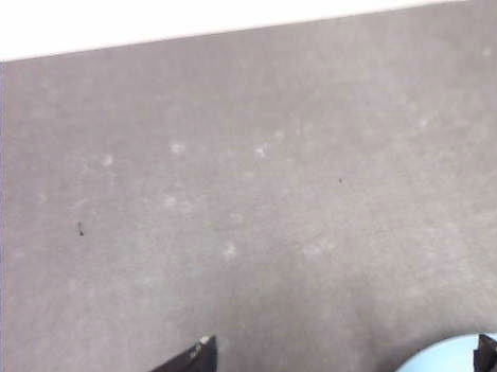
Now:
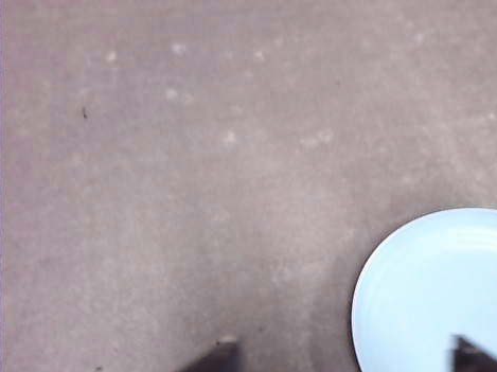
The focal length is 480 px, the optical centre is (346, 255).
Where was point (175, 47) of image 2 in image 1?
[174, 146]
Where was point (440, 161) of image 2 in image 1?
[448, 267]
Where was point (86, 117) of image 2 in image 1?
[82, 233]
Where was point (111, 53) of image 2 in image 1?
[109, 156]
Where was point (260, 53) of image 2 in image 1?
[260, 149]
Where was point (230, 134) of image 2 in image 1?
[230, 246]
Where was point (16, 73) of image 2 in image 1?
[11, 184]
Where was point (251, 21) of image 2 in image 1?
[251, 112]
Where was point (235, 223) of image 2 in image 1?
[235, 353]
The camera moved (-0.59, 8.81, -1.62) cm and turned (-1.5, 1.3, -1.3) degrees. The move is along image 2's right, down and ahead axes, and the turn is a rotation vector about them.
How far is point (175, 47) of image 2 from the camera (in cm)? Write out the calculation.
Match in image 1: (174, 146)
Lens distortion: small
With the camera's turn undone = (174, 146) rotated by (1.5, -1.3, 1.3) degrees = (163, 128)
Disparity in y = 128 − 47 = 81 px
Pixels from centre = 128 − 255 = -127 px
Depth = (focal length × move down − pixels from centre × move ahead) / disparity = (480 × 8.81 − (-127) × (-1.62)) / 81 = (4228.8 − 205.74) / 81 = 4023.06 / 81 = 49.7 cm
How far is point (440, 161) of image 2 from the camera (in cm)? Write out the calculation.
Match in image 1: (448, 267)
Lens distortion: small
With the camera's turn undone = (448, 267) rotated by (1.5, -1.3, 1.3) degrees = (436, 257)
Disparity in y = 257 − 161 = 96 px
Pixels from centre = 257 − 255 = 2 px
Depth = (focal length × move down − pixels from centre × move ahead) / disparity = (480 × 8.81 − 2 × (-1.62)) / 96 = (4228.8 − (-3.24)) / 96 = 4232.04 / 96 = 44.1 cm
